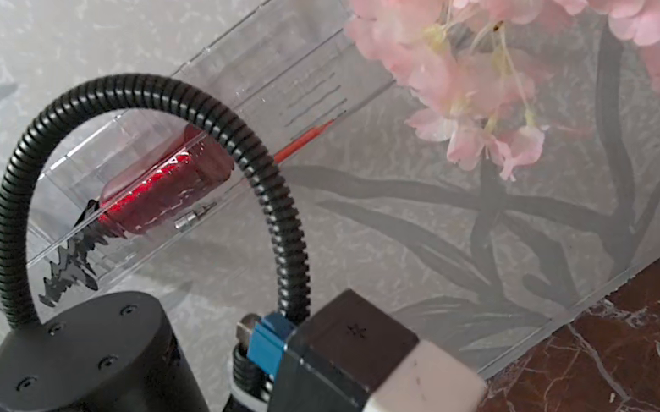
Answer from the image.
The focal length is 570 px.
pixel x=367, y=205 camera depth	0.57 meters.
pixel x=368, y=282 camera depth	0.60 meters.
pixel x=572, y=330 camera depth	0.55 meters.
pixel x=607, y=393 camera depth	0.48 meters.
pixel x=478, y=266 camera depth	0.61 meters.
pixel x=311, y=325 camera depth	0.14 meters.
